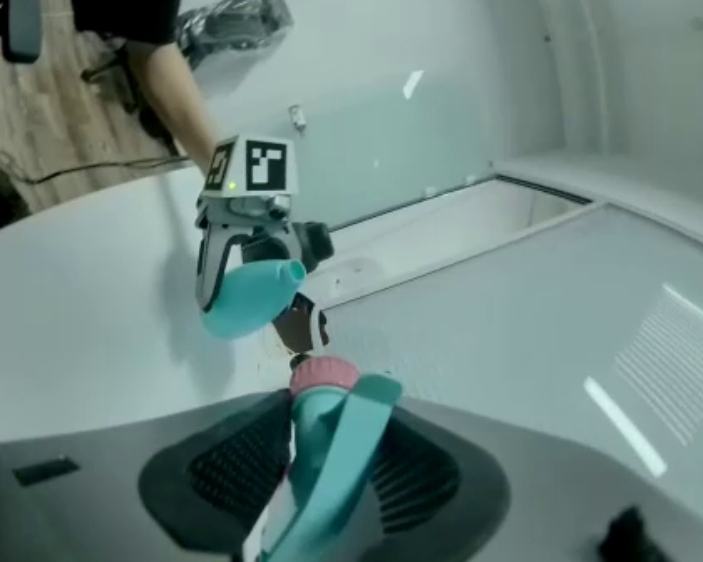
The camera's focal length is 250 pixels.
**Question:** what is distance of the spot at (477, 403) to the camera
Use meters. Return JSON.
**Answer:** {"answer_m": 0.57}

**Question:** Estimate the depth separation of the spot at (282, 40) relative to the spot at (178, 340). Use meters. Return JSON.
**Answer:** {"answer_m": 0.96}

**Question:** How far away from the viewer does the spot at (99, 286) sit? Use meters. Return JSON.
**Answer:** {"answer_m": 0.17}

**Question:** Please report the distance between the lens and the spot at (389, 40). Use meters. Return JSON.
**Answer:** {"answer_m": 1.33}

